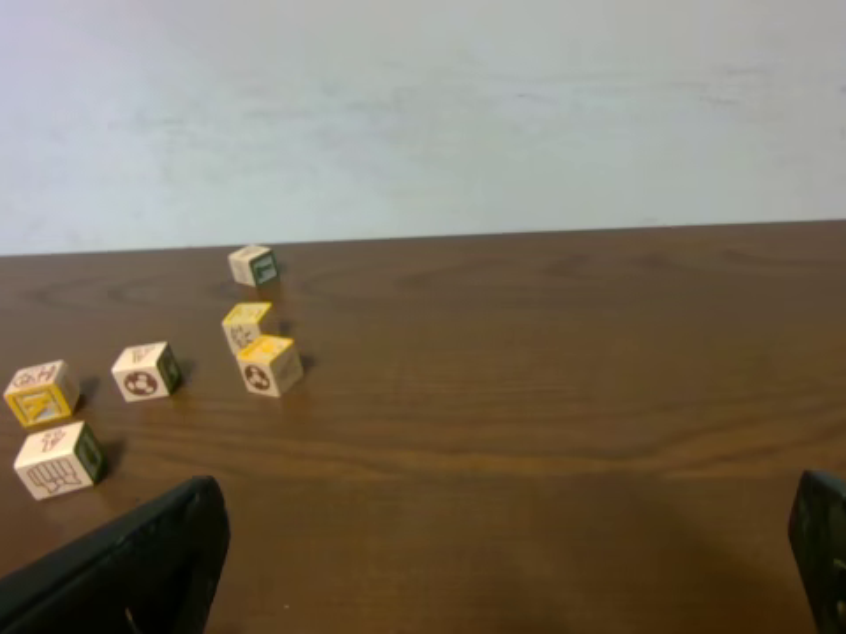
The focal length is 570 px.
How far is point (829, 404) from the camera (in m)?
0.36
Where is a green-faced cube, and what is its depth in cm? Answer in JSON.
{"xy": [252, 265], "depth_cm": 53.4}
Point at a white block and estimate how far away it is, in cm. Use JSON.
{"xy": [147, 372], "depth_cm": 39.0}
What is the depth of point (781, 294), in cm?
47.4
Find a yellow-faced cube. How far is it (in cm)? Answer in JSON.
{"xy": [268, 360], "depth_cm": 39.0}
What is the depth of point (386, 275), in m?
0.55
